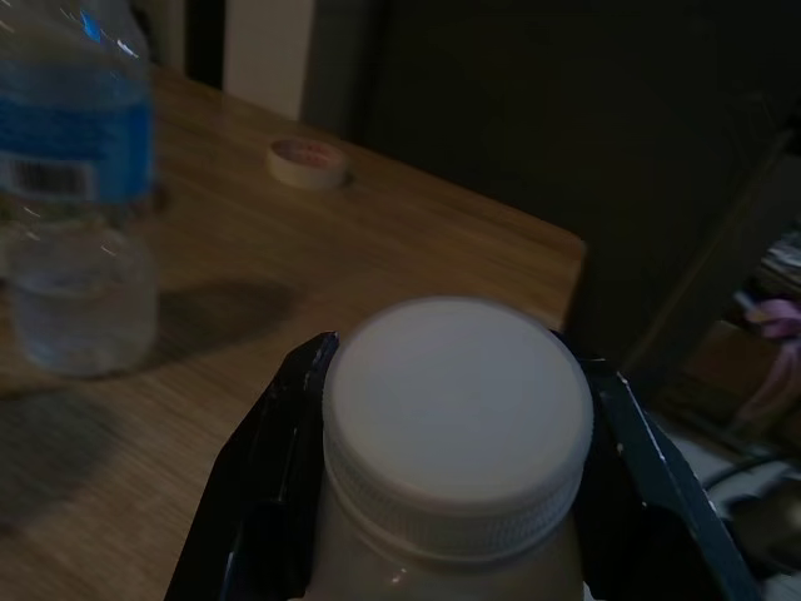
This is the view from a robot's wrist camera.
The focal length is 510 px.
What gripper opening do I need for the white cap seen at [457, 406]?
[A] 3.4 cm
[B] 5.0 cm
A
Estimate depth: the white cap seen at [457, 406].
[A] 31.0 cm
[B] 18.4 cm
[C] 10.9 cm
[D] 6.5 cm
D
